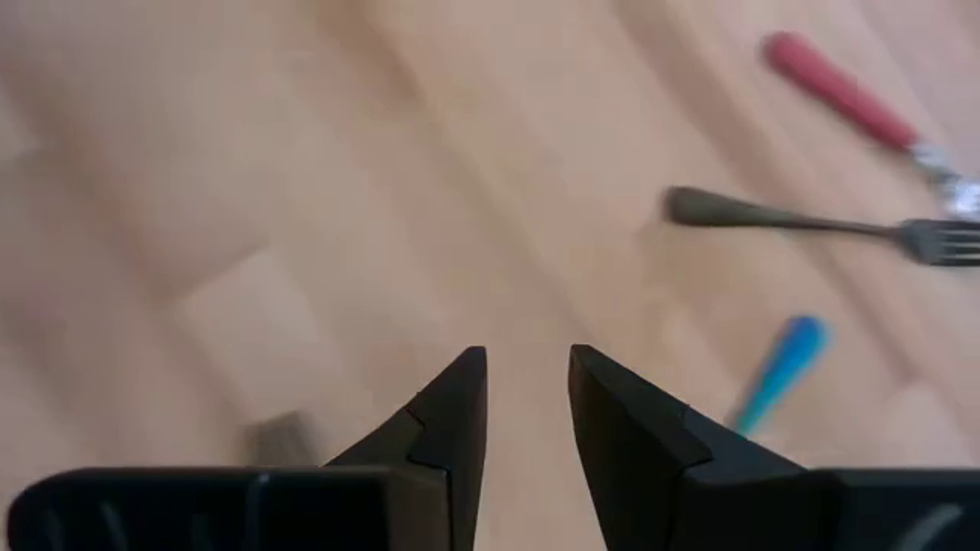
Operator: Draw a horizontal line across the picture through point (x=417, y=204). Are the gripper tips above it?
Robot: no
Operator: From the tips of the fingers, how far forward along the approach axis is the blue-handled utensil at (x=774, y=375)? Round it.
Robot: 4 in
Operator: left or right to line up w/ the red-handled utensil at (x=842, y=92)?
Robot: right
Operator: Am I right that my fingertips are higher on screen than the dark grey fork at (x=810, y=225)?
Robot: no
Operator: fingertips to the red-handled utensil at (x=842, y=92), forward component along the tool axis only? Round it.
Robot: 8 in
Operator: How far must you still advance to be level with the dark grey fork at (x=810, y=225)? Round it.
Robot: 6 in
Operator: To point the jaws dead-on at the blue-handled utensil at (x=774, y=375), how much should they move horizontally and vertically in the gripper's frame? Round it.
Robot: right 5 in, then down 3 in
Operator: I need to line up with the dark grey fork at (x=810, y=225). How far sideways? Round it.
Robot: right 6 in
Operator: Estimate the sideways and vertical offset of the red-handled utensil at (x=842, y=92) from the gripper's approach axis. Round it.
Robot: right 7 in, then up 2 in
